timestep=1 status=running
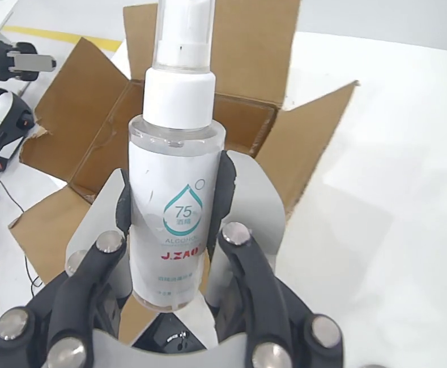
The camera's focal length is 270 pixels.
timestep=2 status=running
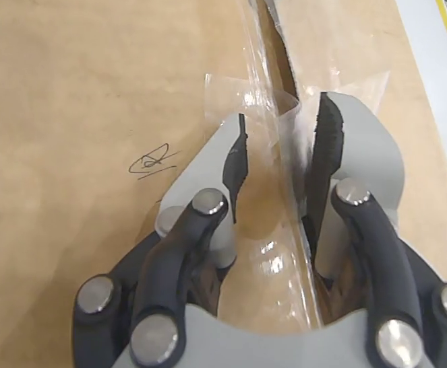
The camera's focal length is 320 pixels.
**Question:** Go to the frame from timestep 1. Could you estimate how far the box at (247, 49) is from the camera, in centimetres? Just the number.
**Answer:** 34

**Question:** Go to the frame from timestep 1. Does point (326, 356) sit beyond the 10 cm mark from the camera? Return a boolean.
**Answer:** false

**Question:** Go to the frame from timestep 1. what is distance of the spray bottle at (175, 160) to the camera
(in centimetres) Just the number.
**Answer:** 10

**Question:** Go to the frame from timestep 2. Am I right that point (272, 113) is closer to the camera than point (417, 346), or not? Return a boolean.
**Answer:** false

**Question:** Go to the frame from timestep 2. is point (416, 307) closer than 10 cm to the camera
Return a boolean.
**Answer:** true

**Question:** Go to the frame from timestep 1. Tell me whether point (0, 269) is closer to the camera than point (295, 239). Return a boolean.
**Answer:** false

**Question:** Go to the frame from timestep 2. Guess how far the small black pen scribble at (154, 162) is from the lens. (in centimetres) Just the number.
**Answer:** 12

